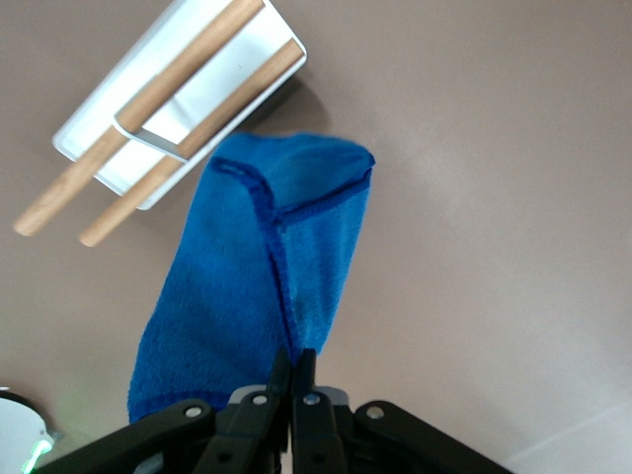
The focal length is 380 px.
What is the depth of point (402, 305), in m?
0.578
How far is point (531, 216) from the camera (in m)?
0.521
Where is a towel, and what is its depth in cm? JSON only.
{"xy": [258, 276], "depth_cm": 16.4}
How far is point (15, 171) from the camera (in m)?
0.380
